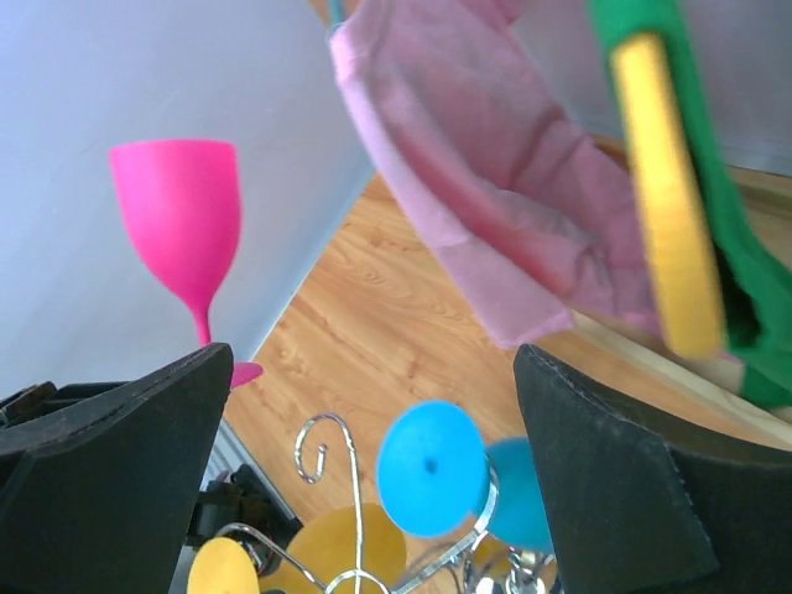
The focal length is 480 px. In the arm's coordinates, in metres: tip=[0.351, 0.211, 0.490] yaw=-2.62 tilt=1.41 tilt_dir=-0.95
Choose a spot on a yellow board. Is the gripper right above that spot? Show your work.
Yellow board: at (681, 254)
Going straight down, the gripper lands at: (624, 501)
Gap right in the image ≈ 0.090 m
Gap up in the image ≈ 0.023 m
Image right, in the arm's axes = (cos(yaw), sin(yaw)) = (cos(-2.62), sin(-2.62)) = (-0.867, -0.498)
Image up, in the arm's axes = (-sin(yaw), cos(yaw)) = (0.498, -0.867)
Move = gap right · image right + gap up · image up = 0.090 · (-0.867, -0.498) + 0.023 · (0.498, -0.867) = (-0.067, -0.065) m
New position = tip + move = (0.351, 0.211) + (-0.067, -0.065) = (0.284, 0.146) m
Distance to move = √((-0.067)² + (-0.065)²) = 0.093 m
Lined up (within 0.02 m)? 0.093 ≥ 0.02, so no
